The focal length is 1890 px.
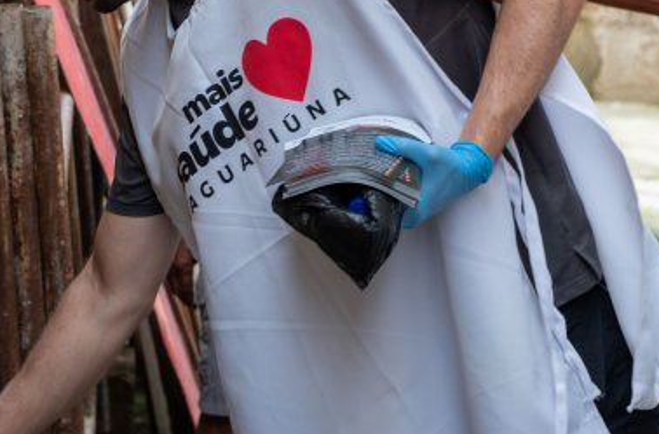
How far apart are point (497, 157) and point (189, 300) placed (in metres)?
1.81

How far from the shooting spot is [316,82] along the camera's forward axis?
2.49 meters

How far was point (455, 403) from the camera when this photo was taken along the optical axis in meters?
2.56

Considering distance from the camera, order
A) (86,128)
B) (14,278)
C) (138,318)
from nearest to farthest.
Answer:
(138,318), (14,278), (86,128)

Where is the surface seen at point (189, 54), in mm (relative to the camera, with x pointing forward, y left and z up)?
(2520, 187, 216)

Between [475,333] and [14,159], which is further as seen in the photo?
[14,159]

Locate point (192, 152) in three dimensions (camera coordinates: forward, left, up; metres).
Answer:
(2.56, 0.19, 0.09)

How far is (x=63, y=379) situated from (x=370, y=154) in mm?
639

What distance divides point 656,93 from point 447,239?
715 centimetres

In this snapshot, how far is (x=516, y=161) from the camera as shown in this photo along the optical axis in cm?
254

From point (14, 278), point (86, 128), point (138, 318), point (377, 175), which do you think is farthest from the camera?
point (86, 128)

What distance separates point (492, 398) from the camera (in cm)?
249

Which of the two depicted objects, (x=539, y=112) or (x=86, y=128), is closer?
(x=539, y=112)

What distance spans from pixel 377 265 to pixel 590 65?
7.24m

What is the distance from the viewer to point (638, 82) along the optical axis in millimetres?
9438

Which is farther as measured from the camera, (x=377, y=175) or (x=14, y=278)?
(x=14, y=278)

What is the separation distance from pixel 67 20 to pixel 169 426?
1.27 m

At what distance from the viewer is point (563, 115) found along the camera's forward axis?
2.61m

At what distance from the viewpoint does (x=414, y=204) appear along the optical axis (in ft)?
7.62

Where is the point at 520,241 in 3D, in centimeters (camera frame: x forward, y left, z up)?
(253, -25, -3)

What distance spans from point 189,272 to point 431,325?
5.36 feet

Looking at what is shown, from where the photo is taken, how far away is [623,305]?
8.49 feet

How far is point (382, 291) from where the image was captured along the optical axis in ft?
8.32
